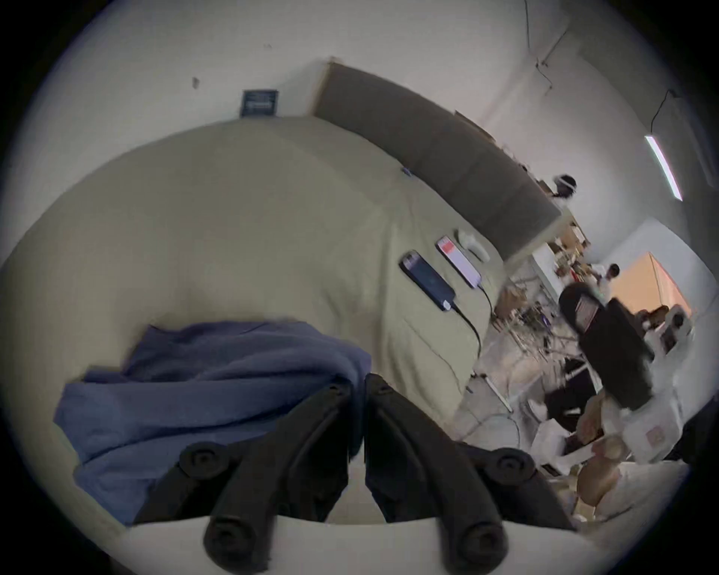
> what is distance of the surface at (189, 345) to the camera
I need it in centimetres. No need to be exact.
19 cm
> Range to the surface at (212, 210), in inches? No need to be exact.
11 in
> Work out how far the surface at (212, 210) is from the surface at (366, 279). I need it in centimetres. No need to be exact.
30 cm
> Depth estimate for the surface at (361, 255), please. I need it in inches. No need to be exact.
15 in
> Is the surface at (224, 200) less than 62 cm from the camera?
yes
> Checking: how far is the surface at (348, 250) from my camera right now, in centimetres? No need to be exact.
38 cm
